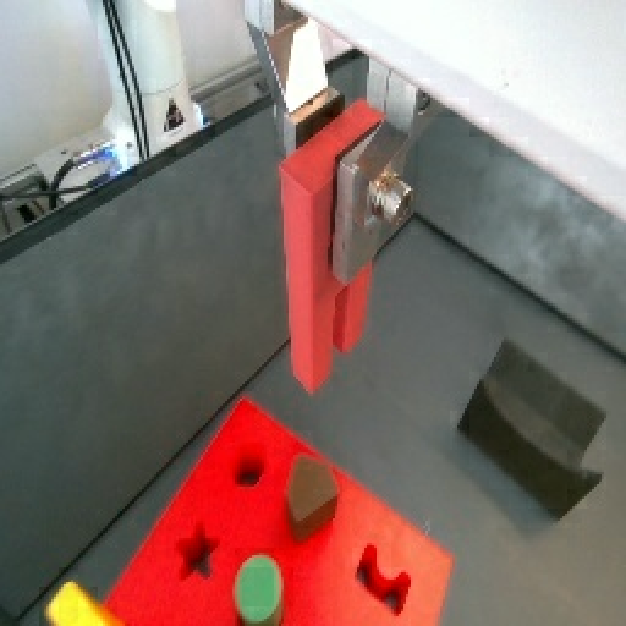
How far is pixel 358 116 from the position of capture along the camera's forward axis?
134 mm

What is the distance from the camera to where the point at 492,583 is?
365 millimetres

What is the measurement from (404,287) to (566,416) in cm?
23.4

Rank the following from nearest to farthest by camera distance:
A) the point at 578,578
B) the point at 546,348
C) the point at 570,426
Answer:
the point at 578,578 < the point at 570,426 < the point at 546,348

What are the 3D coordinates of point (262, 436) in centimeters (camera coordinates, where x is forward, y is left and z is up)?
(38.3, 4.3, -9.1)

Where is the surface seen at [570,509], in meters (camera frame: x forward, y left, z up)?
(0.403, -0.282, -0.155)

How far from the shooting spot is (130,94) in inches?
21.15

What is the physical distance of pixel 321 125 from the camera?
0.134 meters

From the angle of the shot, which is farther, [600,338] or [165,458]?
[600,338]

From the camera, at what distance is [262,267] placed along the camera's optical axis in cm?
48.2

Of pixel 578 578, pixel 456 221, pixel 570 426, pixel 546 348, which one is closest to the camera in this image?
pixel 578 578

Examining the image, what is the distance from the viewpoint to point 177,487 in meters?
0.403

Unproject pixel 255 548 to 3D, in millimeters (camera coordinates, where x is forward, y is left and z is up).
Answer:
(328, 43, -151)

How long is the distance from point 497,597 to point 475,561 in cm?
2.8

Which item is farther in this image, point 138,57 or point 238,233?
point 138,57

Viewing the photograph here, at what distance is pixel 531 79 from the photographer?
0.212 feet

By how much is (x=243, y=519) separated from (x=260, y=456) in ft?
0.172

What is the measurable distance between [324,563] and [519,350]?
1.019 ft

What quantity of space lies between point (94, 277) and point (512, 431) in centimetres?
43.6

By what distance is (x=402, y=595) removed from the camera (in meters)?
0.324

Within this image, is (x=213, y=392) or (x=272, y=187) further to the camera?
(x=272, y=187)

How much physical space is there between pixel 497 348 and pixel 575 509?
0.547ft

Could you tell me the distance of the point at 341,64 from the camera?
0.588 metres
